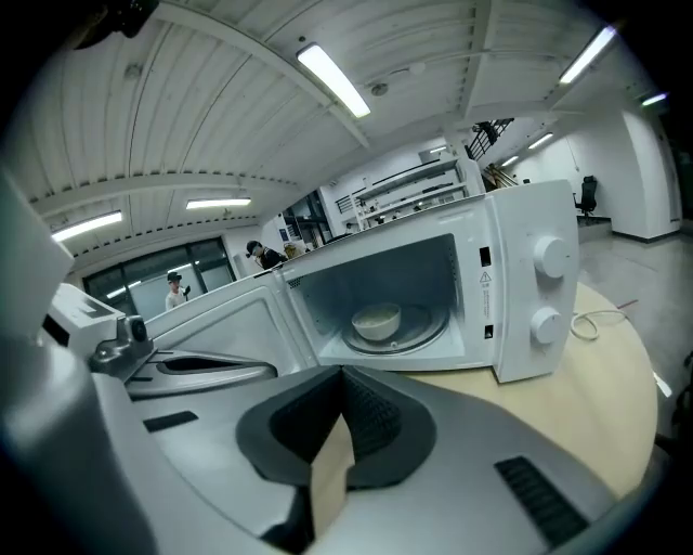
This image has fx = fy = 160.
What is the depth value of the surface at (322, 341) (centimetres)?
36

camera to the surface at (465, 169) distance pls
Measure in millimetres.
2119

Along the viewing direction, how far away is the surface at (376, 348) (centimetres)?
30

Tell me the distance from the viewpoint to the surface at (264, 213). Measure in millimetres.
4282

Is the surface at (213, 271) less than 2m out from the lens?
Nope

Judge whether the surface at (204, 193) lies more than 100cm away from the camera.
Yep

